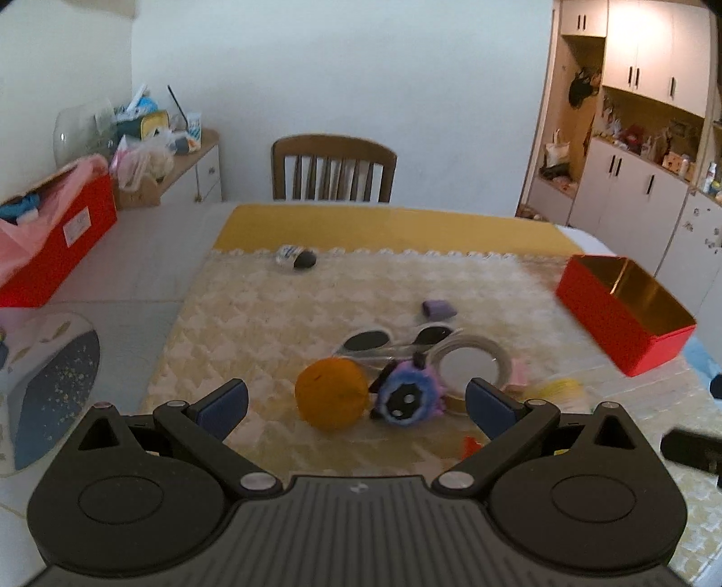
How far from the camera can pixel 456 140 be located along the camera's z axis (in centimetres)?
118.6

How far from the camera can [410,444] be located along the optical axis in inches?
9.47

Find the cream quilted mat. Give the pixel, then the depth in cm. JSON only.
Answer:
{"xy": [253, 316], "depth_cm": 34.3}

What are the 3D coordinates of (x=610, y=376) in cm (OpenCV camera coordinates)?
(29.4, 8.8, 30.5)

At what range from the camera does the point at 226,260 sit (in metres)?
0.428

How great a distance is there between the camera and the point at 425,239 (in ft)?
1.699

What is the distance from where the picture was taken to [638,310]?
0.417 metres

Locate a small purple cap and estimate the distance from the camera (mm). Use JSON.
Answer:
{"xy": [438, 309], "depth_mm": 358}

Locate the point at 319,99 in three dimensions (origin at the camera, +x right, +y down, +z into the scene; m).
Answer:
(-0.135, -0.709, 1.030)

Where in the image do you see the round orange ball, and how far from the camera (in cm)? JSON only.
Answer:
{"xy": [332, 393], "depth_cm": 22.6}

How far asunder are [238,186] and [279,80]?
16.90 inches

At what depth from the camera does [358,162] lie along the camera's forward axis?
1097 millimetres

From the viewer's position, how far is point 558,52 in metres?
1.994

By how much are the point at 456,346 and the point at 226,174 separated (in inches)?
45.01

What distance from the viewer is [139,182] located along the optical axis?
52.9cm

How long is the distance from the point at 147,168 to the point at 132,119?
0.930 feet

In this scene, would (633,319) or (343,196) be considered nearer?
(633,319)

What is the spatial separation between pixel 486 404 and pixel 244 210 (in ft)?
1.790

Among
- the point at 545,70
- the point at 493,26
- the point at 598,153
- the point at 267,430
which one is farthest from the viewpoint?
the point at 598,153

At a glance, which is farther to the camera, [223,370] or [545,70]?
[545,70]
